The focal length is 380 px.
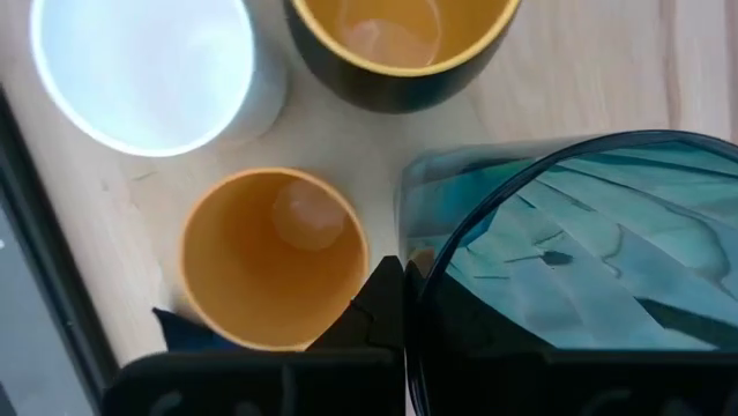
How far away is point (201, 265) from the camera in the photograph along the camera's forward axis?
0.163 m

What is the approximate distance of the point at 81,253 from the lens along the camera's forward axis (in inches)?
11.82

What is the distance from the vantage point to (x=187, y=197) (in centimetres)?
29.4

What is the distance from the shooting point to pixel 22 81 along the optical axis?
27.8cm

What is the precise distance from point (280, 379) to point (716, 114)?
402mm

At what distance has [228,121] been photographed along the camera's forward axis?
154 mm

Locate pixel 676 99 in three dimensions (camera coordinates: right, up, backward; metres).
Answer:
(0.247, 0.087, -0.295)

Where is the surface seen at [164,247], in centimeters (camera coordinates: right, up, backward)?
(-16.5, -3.2, -30.1)

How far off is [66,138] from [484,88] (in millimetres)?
324

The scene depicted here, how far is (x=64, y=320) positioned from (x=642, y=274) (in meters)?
0.382

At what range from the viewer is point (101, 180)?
0.955 ft

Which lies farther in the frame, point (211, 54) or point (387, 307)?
point (211, 54)

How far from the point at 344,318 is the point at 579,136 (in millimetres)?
298

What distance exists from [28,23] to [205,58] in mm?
227

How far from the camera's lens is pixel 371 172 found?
10.12 inches

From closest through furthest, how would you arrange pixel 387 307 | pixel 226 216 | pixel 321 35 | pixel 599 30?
pixel 387 307 → pixel 321 35 → pixel 226 216 → pixel 599 30

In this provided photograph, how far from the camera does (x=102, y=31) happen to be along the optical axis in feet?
0.487

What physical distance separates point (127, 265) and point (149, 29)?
222 millimetres

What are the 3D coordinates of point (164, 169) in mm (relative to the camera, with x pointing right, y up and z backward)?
(-158, 30, -289)

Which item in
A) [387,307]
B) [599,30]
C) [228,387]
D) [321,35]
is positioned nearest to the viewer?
[228,387]

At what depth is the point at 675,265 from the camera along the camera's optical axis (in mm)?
124

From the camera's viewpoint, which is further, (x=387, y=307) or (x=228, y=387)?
(x=387, y=307)

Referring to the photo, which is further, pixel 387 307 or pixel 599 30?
pixel 599 30
